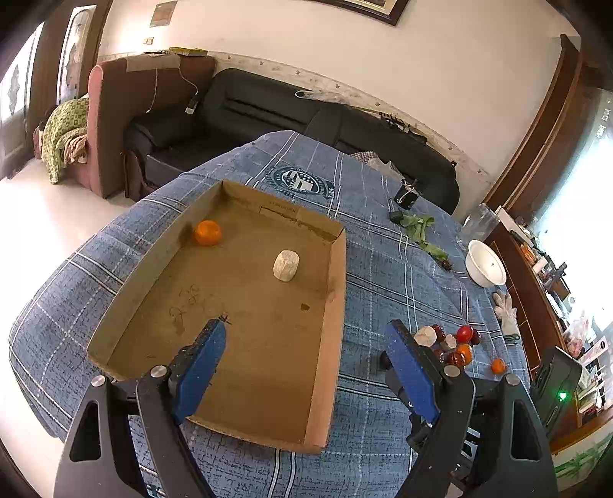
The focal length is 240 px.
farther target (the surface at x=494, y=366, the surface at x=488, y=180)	The surface at x=488, y=180.
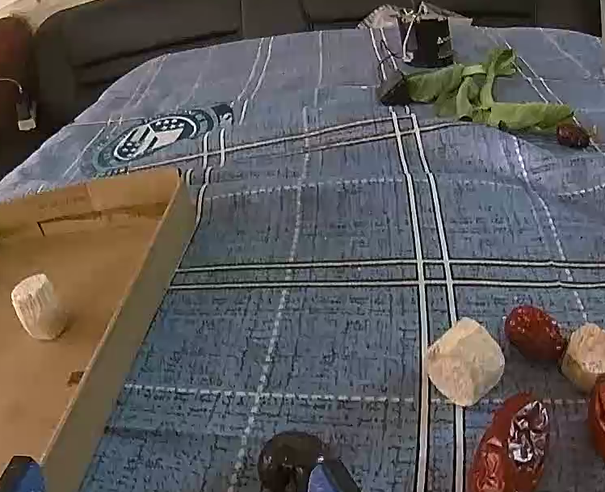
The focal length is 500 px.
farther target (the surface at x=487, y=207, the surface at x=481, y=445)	The surface at x=487, y=207.
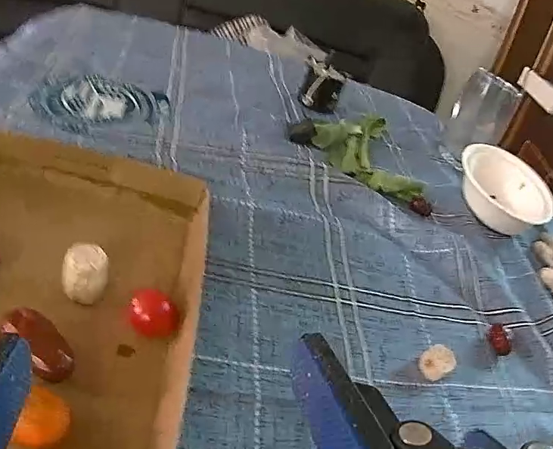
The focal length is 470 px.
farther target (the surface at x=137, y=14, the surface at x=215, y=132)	The surface at x=137, y=14.
